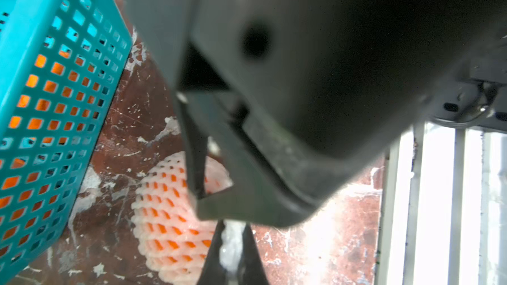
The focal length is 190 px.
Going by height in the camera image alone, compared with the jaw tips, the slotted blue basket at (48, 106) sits higher.
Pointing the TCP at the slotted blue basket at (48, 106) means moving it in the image up.
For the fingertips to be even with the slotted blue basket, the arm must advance 1.7 inches.
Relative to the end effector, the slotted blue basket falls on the left.
